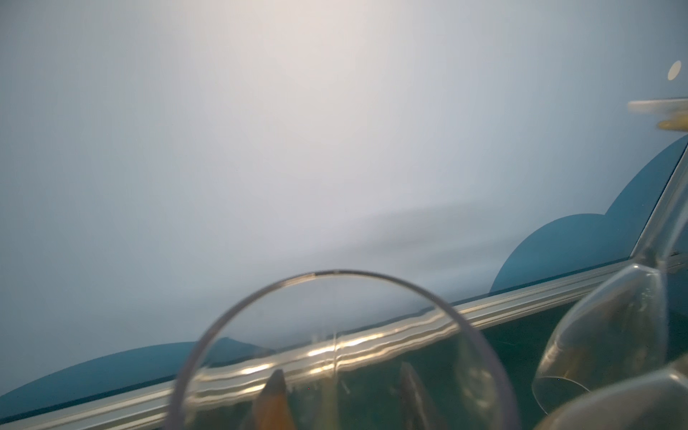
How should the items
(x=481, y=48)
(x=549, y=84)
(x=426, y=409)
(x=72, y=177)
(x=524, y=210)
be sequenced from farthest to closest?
(x=524, y=210), (x=549, y=84), (x=481, y=48), (x=72, y=177), (x=426, y=409)

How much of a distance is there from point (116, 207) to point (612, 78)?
57.1cm

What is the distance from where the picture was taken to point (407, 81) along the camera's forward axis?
9.39 inches

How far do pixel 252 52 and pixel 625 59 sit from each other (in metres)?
0.45

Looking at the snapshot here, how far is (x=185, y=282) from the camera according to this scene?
9.86 inches

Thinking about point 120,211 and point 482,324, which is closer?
point 120,211

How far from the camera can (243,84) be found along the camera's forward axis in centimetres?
19.9

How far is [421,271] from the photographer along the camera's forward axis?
1.141 ft

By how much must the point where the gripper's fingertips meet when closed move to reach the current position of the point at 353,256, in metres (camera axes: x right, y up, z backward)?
(0.018, 0.024, -0.206)

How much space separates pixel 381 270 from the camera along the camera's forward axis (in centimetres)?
32.4

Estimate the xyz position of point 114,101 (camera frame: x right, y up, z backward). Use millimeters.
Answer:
(-165, 92, -178)

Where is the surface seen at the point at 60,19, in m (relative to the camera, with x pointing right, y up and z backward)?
(-0.177, 0.129, -0.155)

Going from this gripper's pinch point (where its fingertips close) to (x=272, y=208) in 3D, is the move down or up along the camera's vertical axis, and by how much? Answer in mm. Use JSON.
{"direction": "up", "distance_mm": 75}

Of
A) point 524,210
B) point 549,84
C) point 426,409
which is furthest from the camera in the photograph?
point 524,210

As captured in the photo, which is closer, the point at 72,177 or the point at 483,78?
the point at 72,177

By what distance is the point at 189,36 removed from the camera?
0.581 ft

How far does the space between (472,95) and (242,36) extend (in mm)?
234

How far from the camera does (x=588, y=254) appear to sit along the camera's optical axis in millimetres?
477

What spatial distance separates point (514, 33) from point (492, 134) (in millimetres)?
93

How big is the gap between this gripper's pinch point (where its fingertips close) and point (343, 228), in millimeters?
196

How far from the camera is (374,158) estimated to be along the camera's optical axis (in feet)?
0.85

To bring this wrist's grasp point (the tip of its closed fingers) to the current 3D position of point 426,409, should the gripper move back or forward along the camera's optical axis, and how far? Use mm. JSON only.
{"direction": "back", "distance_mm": 22}

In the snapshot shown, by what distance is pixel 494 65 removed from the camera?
0.26 m

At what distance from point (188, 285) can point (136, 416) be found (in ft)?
0.52

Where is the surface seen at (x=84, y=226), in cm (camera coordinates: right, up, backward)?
(-21.5, 0.7, -20.2)

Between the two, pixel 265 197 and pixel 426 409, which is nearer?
pixel 426 409

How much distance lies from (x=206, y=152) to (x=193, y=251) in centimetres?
9.2
